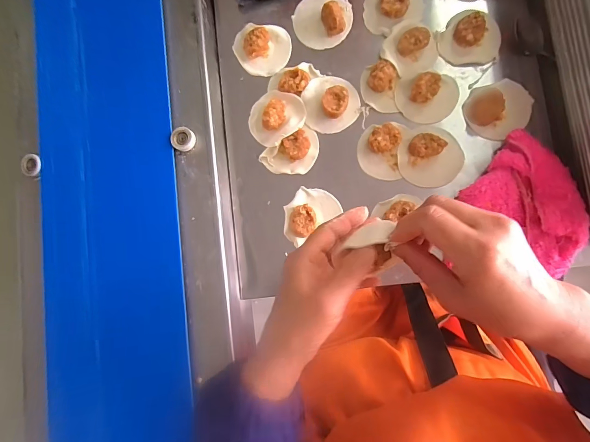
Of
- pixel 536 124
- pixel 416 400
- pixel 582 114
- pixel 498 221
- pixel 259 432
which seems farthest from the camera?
pixel 536 124

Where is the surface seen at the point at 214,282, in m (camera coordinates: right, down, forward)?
(-0.102, 0.078, 0.408)

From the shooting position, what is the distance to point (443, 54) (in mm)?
448

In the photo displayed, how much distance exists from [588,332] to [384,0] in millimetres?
455

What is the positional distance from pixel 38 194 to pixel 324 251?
0.42 m

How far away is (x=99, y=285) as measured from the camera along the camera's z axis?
424 mm

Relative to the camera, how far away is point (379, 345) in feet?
1.34

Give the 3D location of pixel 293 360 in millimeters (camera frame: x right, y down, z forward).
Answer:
(-1, 105, 243)

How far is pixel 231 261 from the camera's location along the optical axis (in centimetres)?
43.5

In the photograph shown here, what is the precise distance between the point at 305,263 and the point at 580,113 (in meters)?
0.39

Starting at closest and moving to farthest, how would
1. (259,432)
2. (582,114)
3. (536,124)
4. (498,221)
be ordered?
(498,221), (259,432), (582,114), (536,124)

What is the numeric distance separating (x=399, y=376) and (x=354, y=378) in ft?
0.17

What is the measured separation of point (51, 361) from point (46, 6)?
0.49 metres

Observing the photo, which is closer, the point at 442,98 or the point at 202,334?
the point at 202,334

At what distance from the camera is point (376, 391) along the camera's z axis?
36.8cm

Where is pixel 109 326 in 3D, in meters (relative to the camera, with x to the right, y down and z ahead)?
(-0.242, 0.138, 0.421)

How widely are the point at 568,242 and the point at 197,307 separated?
460 mm

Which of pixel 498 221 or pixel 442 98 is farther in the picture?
pixel 442 98

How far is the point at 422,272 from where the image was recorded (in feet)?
0.79

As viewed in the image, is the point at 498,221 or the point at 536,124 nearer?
the point at 498,221

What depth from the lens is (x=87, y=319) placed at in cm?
41.8

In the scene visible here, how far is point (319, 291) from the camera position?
0.788ft

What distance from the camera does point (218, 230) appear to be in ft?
1.37
